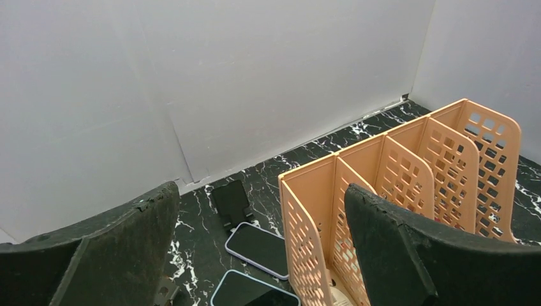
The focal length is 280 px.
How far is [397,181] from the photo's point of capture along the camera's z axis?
38.3 cm

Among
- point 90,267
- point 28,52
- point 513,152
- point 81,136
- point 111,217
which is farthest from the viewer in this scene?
point 81,136

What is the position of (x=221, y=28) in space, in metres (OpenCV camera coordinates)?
(-0.091, -0.264, 0.570)

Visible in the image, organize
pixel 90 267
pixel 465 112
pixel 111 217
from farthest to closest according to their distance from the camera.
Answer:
pixel 465 112 > pixel 111 217 > pixel 90 267

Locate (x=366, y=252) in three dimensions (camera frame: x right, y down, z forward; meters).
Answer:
(0.043, 0.042, 0.118)

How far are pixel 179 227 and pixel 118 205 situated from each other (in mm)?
175

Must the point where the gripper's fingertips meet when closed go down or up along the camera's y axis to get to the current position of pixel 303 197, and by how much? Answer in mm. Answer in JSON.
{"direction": "down", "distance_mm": 39}

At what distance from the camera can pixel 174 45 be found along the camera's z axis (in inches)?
21.56

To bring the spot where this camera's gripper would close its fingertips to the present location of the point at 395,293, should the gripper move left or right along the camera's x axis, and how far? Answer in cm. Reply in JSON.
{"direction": "right", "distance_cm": 4.6}

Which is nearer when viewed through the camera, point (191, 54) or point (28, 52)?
point (28, 52)

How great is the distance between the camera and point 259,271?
53.2 cm

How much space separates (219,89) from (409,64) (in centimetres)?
63.3

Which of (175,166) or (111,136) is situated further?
(175,166)

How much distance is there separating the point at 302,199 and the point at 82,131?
1.535 feet

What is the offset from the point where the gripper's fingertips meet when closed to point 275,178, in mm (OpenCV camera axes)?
(28, 41, 574)

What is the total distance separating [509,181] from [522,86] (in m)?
0.43

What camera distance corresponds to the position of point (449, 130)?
1.217 feet

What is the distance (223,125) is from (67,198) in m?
0.39

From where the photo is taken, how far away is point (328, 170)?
0.36 meters

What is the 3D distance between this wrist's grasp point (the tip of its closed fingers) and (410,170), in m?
0.28

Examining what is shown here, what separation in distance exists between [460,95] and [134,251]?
3.161ft

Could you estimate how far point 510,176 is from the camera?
1.283 ft

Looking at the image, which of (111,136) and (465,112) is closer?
(465,112)

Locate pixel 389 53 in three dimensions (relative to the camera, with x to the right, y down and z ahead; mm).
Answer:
(369, -303, 815)

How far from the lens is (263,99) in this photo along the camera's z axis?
704 mm

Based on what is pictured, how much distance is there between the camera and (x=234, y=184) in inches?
23.45

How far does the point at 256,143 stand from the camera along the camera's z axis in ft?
2.52
